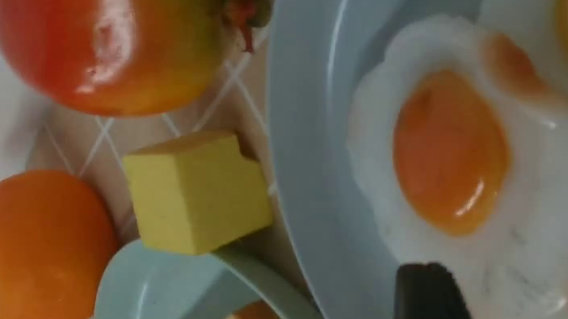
The surface at [528, 1] is how far from the surface at [174, 102]? Answer in millimetres. Answer in JSON. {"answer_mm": 111}
At what distance from the camera does the surface at [225, 199] appear? Answer in millimetres. Answer in JSON. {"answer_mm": 247}
Next, the distance between the surface at [412, 52] and the surface at [262, 287]. Answer in millimetres. Answer in JSON. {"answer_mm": 99}
How much farther into the scene does the surface at [56, 249] lie than the surface at [292, 63]? Answer in millimetres. Answer in JSON. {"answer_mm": 104}
Compared with the surface at [412, 52], is the surface at [262, 287] closer to the camera? Answer in JSON. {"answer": false}
